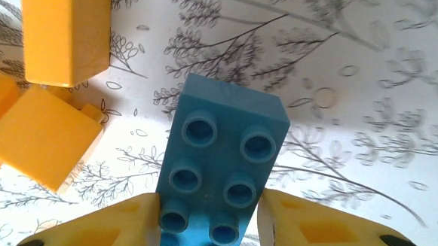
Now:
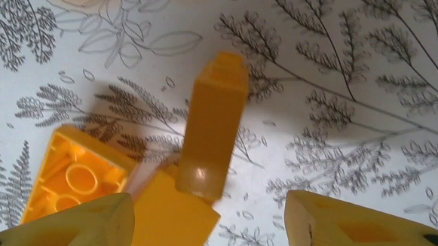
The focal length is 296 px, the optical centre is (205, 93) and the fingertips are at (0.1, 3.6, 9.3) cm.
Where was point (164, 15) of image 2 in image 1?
out of view
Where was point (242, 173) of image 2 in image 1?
[127, 86]
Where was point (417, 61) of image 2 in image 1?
out of view
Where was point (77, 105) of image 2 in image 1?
out of view
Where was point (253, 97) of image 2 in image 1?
[122, 1]
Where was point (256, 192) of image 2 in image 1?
[145, 106]
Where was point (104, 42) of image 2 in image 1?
out of view
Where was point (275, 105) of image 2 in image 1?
[145, 8]
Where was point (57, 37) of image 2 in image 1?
out of view
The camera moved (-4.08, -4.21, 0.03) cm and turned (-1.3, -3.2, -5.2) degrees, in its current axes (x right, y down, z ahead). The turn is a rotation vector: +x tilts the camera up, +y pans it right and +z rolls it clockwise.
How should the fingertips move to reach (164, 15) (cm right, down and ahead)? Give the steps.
Match in image 1: out of view, so can't triangulate
Estimated depth ≈ 11.0 cm
Right of the camera = (x - centre x) · depth / focal length = (164 - 205) · 11.0 / 296 = -1.5 cm
Down from the camera = (y - centre y) · depth / focal length = (15 - 93) · 11.0 / 296 = -2.9 cm
From the fingertips = (right, down, depth) - fingertips = (-1.5, -2.9, 11.0) - (0.1, 3.6, 9.3) = (-1.6, -6.5, 1.7) cm
Between the fingers? no
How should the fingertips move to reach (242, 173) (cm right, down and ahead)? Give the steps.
Match in image 1: (127, 86)
Lens distortion: small
With the camera's turn undone = (127, 86) rotated by (1.3, 3.2, 5.2) degrees = (146, 73)
Parallax in y = 73 - 173 = -100 px
Pixels from centre = 73 - 93 = -20 px
Depth = (focal length · move down - pixels from centre · move ahead) / parallax = (296 · (-4.21) - (-20) · 0.03) / (-100) = (-1246.16 - (-0.6)) / (-100) = -1245.56 / (-100) = 12.5 cm
Right of the camera = (x - centre x) · depth / focal length = (242 - 205) · 12.5 / 296 = 1.6 cm
Down from the camera = (y - centre y) · depth / focal length = (173 - 93) · 12.5 / 296 = 3.4 cm
From the fingertips = (right, down, depth) - fingertips = (1.6, 3.4, 12.5) - (0.1, 3.6, 9.3) = (1.5, -0.2, 3.2) cm
Between the fingers? no
